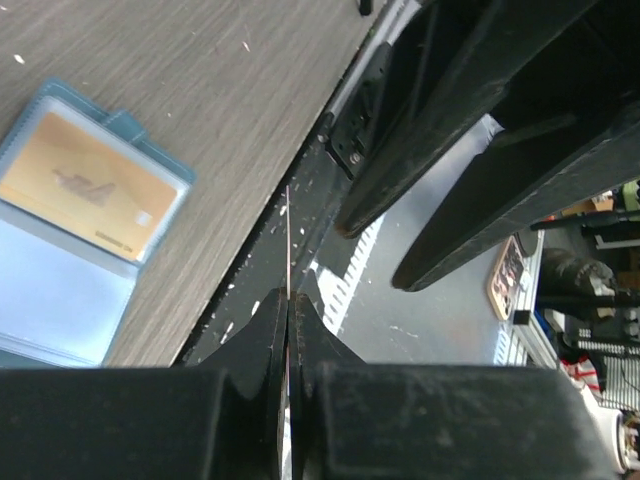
Euclidean distance the spot at pixel [617, 261] to the spot at pixel [21, 177] (meters):
5.675
the spot at pixel [172, 49] distance from lens (meters):
0.319
camera range to the spot at pixel [567, 41] (meters):
0.128
the spot at pixel [617, 261] depth beyond the spot at pixel [563, 289] (meters):
1.585
the spot at pixel [21, 177] distance from lens (meters):
0.221
range the spot at pixel [520, 130] to the spot at pixel [567, 41] (meters):
0.030
